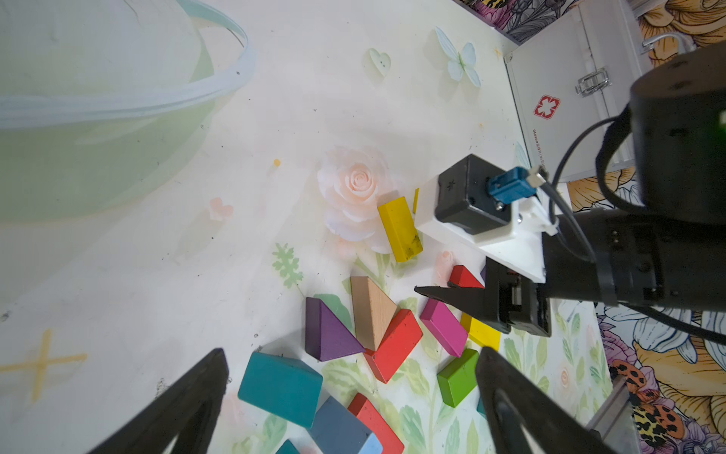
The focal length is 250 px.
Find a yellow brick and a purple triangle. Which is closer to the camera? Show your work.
Yellow brick: pixel (397, 218), depth ≈ 27.1 cm
Purple triangle: pixel (331, 342), depth ≈ 19.1 cm
Depths: 19.1 < 27.1
Closer: purple triangle
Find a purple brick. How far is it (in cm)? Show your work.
Position in the image: (439, 320)
Endpoints: (426, 304), (463, 349)
Apparent size = √((463 − 426)² + (349 − 304)²) = 58 px
Real size ≈ 6.5 cm
Depth = focal length × real size / apparent size = 250 × 6.5 / 58 = 28.0 cm
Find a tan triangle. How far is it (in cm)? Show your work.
Position in the image: (374, 308)
Endpoints: (354, 314), (396, 310)
Apparent size = √((396 − 354)² + (314 − 310)²) = 42 px
Real size ≈ 3.9 cm
Depth = focal length × real size / apparent size = 250 × 3.9 / 42 = 23.2 cm
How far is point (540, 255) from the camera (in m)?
0.17
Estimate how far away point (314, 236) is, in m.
0.23
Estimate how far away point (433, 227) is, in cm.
15.5
